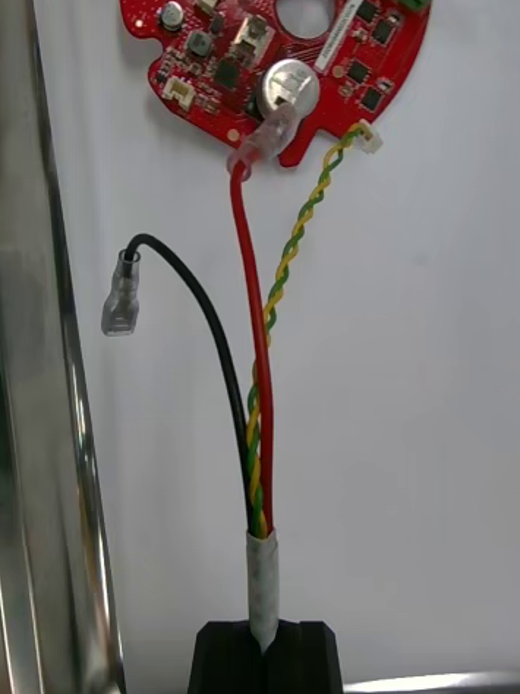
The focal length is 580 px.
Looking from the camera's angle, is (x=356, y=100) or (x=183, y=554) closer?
(x=356, y=100)

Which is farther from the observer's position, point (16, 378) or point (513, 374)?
point (513, 374)

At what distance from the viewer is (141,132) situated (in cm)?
18.1

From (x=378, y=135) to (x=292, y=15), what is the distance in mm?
43

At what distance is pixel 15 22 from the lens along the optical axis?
16.6cm

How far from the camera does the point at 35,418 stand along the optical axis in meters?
0.177

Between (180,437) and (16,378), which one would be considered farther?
(180,437)

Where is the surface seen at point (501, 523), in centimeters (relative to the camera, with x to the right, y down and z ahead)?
(8.7, 6.3, 20.4)

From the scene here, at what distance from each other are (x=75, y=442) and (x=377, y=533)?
0.110m

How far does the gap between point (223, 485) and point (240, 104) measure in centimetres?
12.3

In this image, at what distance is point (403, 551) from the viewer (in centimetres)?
20.5

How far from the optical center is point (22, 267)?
171 millimetres

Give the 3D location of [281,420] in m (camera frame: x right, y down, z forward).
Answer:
(0.008, 0.025, 0.197)

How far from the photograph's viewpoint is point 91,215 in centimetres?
18.5

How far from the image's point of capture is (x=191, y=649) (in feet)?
0.695

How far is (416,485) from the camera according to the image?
0.660 feet

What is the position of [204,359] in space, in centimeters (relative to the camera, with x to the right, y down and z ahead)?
(-1.8, 0.4, 19.3)

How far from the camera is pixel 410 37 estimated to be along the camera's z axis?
0.175m

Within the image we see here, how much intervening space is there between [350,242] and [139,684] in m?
0.179

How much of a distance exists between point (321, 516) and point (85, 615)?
9.2 cm

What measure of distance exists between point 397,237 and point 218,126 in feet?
0.216
